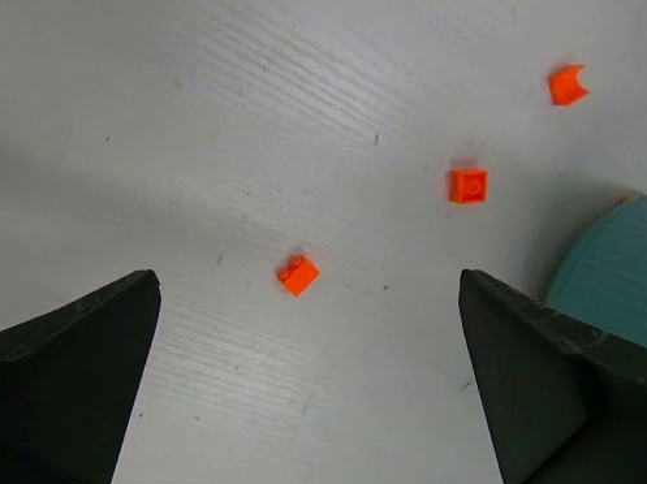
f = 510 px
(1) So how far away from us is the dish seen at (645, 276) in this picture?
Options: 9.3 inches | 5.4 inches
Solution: 9.3 inches
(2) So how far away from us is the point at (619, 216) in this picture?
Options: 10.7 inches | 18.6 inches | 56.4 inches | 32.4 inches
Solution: 10.7 inches
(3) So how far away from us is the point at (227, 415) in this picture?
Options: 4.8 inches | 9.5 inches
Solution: 9.5 inches
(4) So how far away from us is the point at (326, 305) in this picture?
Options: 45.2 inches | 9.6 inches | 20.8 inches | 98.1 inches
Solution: 9.6 inches
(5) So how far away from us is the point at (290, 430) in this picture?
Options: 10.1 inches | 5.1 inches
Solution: 10.1 inches
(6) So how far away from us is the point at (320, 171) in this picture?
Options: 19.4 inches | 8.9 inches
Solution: 8.9 inches
